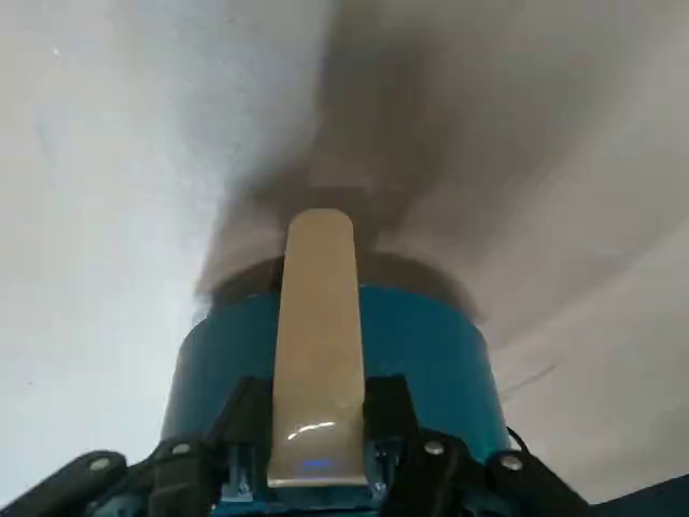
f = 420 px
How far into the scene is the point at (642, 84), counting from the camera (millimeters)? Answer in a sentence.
Looking through the camera, the point at (642, 84) is about 184 mm away.
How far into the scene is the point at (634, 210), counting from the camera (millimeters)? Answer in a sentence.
Looking through the camera, the point at (634, 210) is about 240 mm away.
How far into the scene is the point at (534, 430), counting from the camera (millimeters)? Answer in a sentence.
Looking through the camera, the point at (534, 430) is about 501 mm away.
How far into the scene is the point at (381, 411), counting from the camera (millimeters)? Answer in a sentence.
Looking through the camera, the point at (381, 411) is about 117 mm away.
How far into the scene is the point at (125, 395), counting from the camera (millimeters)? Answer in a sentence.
Looking through the camera, the point at (125, 395) is about 389 mm away.
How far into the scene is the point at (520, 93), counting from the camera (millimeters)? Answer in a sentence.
Looking through the camera, the point at (520, 93) is about 185 mm away.
